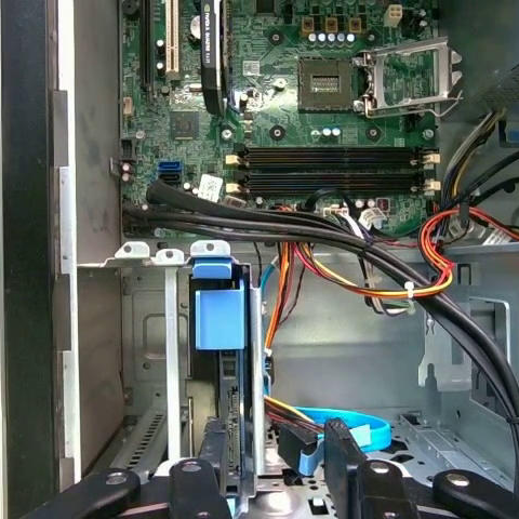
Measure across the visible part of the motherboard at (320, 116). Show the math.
Real size ≈ 24.3 cm
Opposite edges: (122, 116), (435, 116)
Size in the image = 435 - 122 = 313 px
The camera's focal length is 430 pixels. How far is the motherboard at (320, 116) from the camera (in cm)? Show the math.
Depth = focal length × real size / size in the image = 430 × 24.3 / 313 = 33.4 cm
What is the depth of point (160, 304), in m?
0.341
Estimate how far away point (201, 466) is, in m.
0.111
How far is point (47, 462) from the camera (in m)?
0.169
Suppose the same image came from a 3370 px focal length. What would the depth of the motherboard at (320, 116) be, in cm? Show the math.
Depth = focal length × real size / size in the image = 3370 × 24.3 / 313 = 261.6 cm
